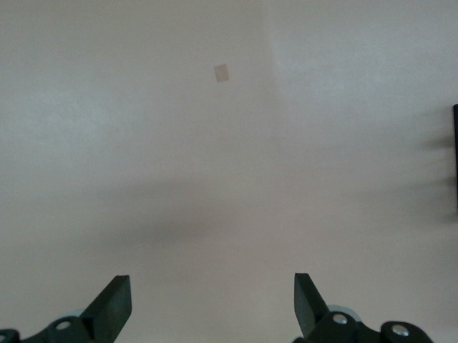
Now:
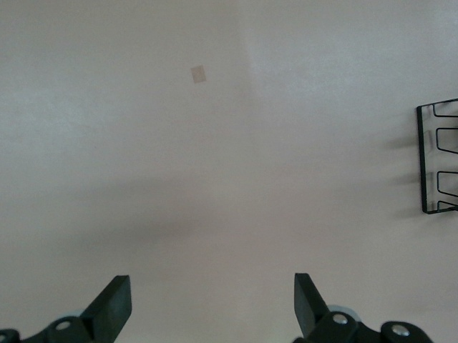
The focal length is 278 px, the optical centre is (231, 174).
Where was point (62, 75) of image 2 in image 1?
[87, 75]
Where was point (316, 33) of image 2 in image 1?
[344, 29]
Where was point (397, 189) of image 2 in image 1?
[430, 193]
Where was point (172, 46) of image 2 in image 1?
[195, 45]
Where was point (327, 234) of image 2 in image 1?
[353, 239]
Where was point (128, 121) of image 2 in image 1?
[151, 120]
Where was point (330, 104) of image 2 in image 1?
[358, 103]
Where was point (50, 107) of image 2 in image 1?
[75, 107]
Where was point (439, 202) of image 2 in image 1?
out of view
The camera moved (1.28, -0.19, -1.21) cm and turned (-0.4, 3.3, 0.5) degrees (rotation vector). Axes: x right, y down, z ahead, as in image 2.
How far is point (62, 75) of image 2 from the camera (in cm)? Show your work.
In image 1: (87, 75)
Lens distortion: small
With the camera's turn undone = (87, 75) rotated by (0.4, -3.3, -0.5) degrees = (65, 71)
Shift in y = 71 - 75 = -4 px, too small to triangulate
Depth ≈ 52.8 cm
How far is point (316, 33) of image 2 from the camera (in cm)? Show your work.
In image 1: (344, 29)
Lens distortion: small
With the camera's turn undone = (344, 29) rotated by (0.4, -3.3, -0.5) degrees = (325, 29)
Shift in x = 325 - 316 = 9 px, too small to triangulate
Depth ≈ 51.6 cm
